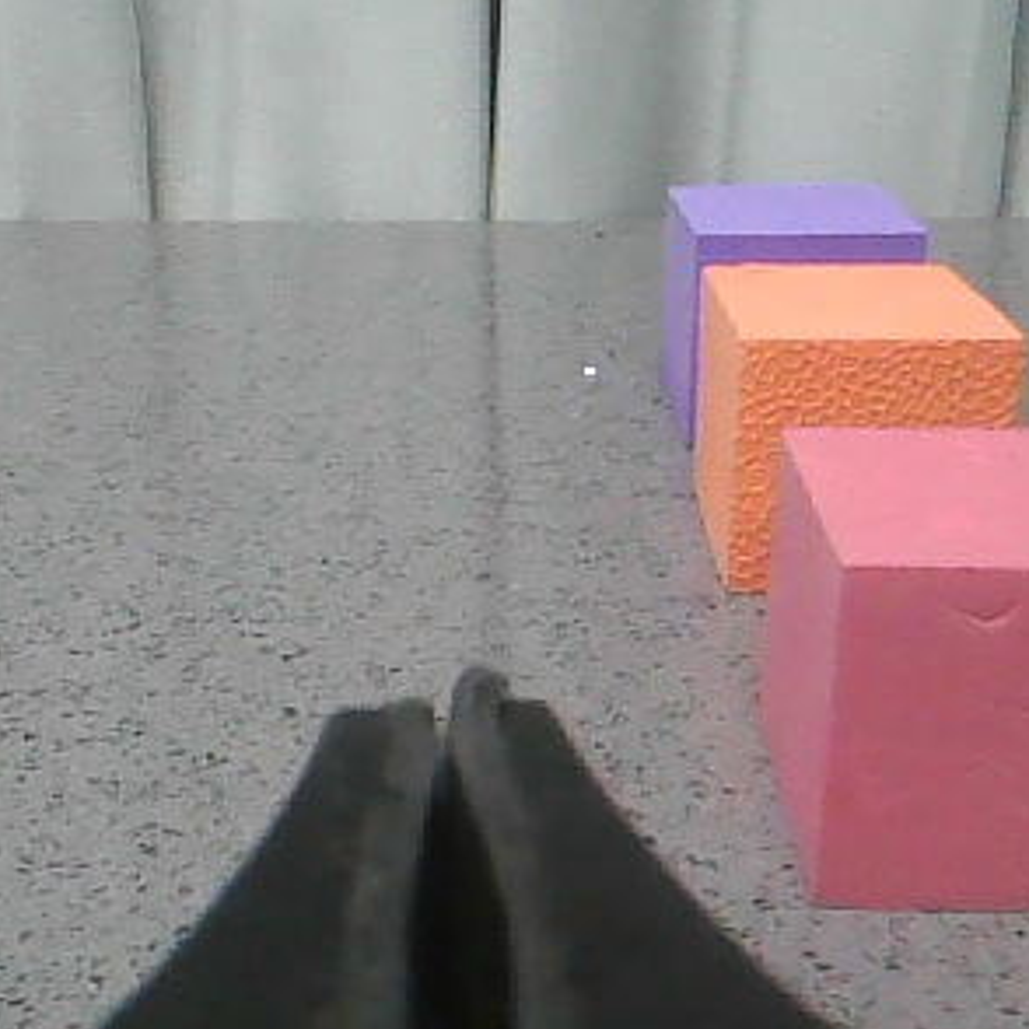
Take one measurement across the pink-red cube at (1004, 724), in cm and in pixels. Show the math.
True size ≈ 8.1 cm
Opposite edges: (1001, 906), (1010, 430)
Apparent size = √((1010 − 1001)² + (906 − 430)²) = 476 px
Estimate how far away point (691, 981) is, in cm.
8.0
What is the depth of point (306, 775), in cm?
10.6
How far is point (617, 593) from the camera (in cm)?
38.4
